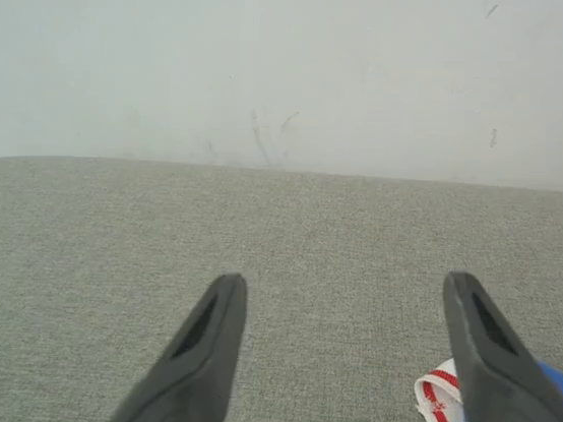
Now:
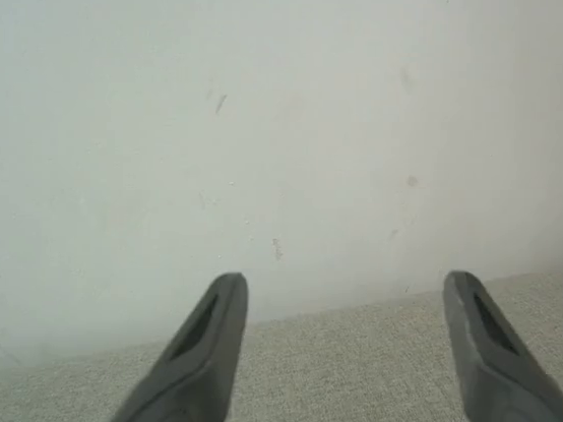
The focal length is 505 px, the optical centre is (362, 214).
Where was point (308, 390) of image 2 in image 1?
[533, 223]
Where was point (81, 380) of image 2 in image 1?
[375, 185]
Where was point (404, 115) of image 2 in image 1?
out of view
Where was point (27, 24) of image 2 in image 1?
out of view
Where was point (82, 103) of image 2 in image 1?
out of view
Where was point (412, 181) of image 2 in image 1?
out of view
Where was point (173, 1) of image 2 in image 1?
out of view
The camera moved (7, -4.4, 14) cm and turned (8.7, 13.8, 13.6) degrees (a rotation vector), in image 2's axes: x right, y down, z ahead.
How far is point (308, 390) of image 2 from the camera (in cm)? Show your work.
Same point in image 1: (533, 223)
Lens distortion: small
With the camera's turn undone = (533, 223) rotated by (-8.7, -13.8, -13.6) degrees = (413, 273)
Shift in y = 273 − 390 = -117 px
Pixels from centre = 273 − 214 = 59 px
Depth = (focal length × move down − pixels from centre × move ahead) ÷ shift = (505 × (-4.4) − 59 × 14) ÷ (-117) = (-2222 − 826) ÷ (-117) = -3048 ÷ (-117) = 26.1 cm
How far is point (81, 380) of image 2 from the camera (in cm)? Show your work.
Same point in image 1: (375, 185)
Lens distortion: small
With the camera's turn undone = (375, 185) rotated by (-8.7, -13.8, -13.6) degrees = (254, 274)
Shift in x = 254 − 81 = 173 px
Pixels from centre = 254 − 362 = -108 px
Depth = (focal length × move right − pixels from centre × move ahead) ÷ shift = (505 × 7 − (-108) × 14) ÷ 173 = (3535 − (-1512)) ÷ 173 = 5047 ÷ 173 = 29.2 cm
